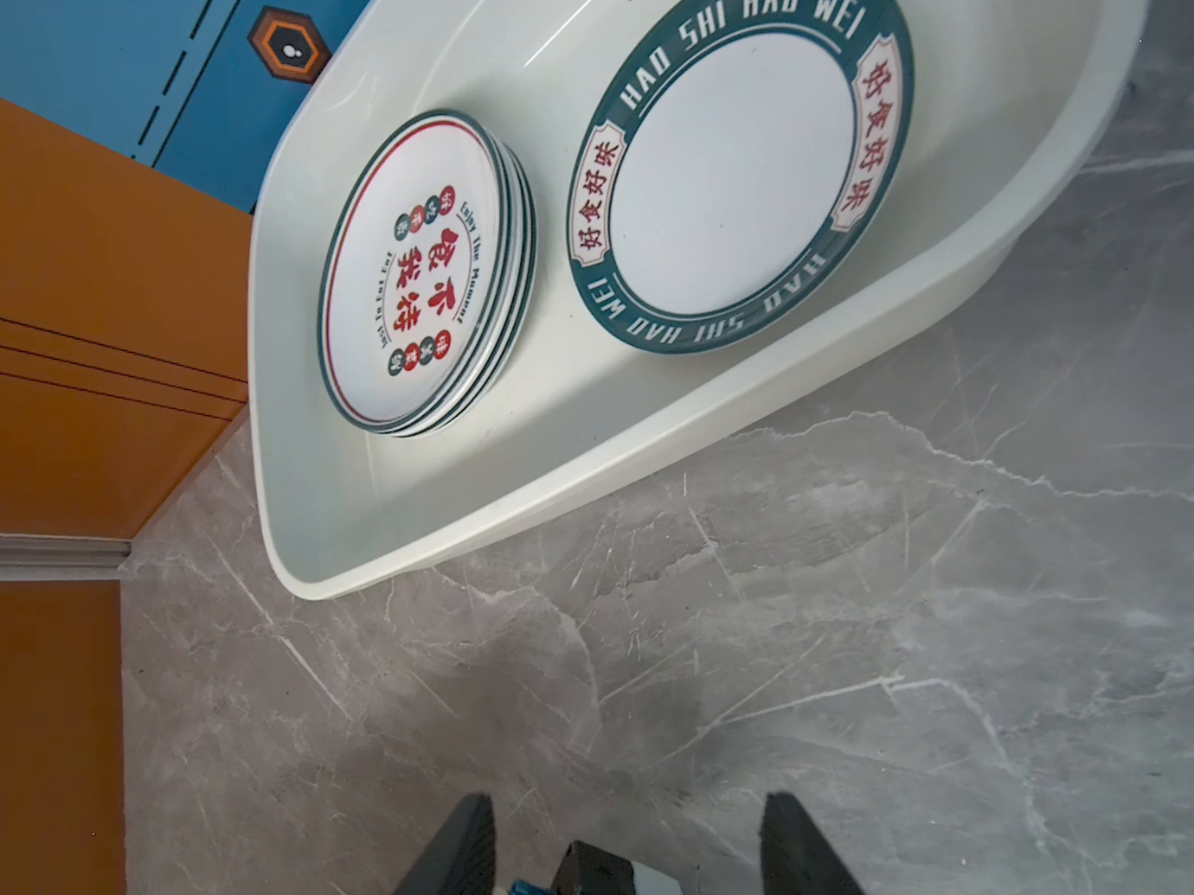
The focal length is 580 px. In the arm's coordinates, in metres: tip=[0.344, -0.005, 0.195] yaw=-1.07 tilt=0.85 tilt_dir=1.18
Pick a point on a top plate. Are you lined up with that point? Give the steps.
Top plate: at (751, 120)
Where the gripper would land if lowered vertically: (874, 680)
Offset right in the picture ~ -0.037 m
Offset up in the picture ~ 0.246 m
Picture right, in the arm's axes = (cos(yaw), sin(yaw)) = (cos(-1.07), sin(-1.07)) = (0.480, -0.877)
Picture up, in the arm's axes = (-sin(yaw), cos(yaw)) = (0.877, 0.480)
Move = offset right * picture right + offset up * picture up = -0.037 * (0.480, -0.877) + 0.246 * (0.877, 0.480) = (0.198, 0.151) m
Target = tip + move = (0.344, -0.005) + (0.198, 0.151) = (0.542, 0.146) m
Distance to move = sqrt(0.198**2 + 0.151**2) = 0.249 m
Lined up (within 0.02 m)? 0.249 >= 0.02, so no
